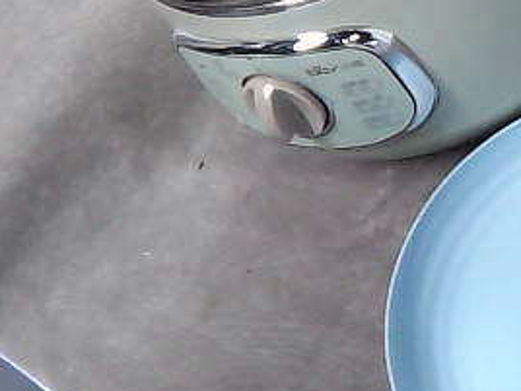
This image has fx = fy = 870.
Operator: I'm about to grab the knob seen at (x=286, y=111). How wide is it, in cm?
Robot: 4.2 cm
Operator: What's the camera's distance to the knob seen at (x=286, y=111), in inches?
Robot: 15.0 in
